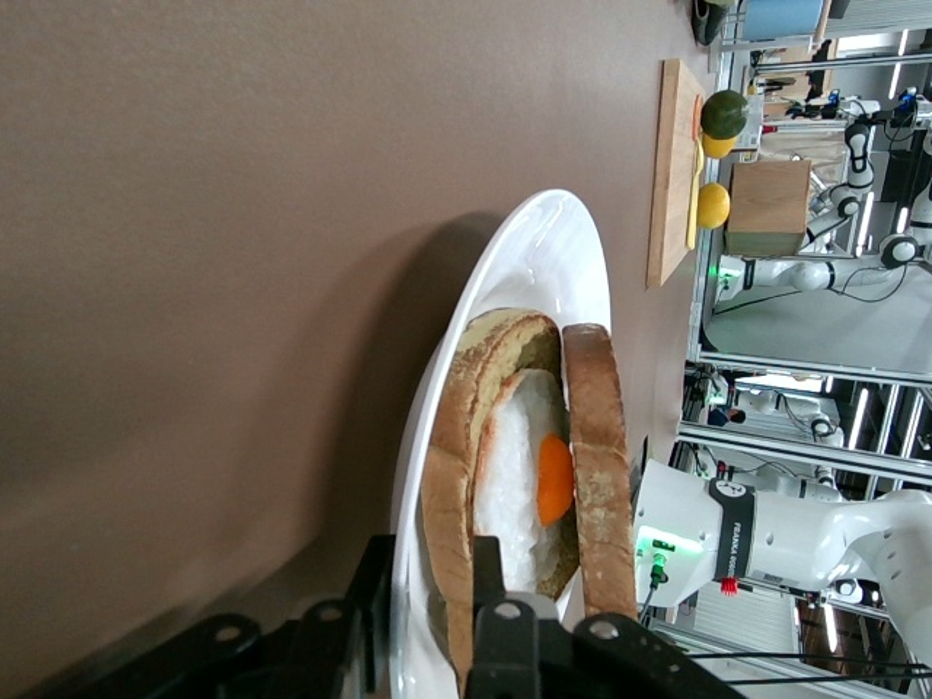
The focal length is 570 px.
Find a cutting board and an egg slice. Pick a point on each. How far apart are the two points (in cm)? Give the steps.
Cutting board: at (674, 166), depth ≈ 64.4 cm
Egg slice: at (526, 462), depth ≈ 20.3 cm
Gap in the image plane ≈ 33.3 cm
Depth gap = 64.4 - 20.3 = 44.1 cm
Distance = sqrt(gap in the image plane^2 + depth gap^2) = sqrt(33.3^2 + 44.1^2) = 55.3 cm
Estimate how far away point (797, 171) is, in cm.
253.6
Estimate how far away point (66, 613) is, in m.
0.094
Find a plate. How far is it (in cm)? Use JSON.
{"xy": [542, 262], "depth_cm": 23.0}
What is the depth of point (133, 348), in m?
0.099
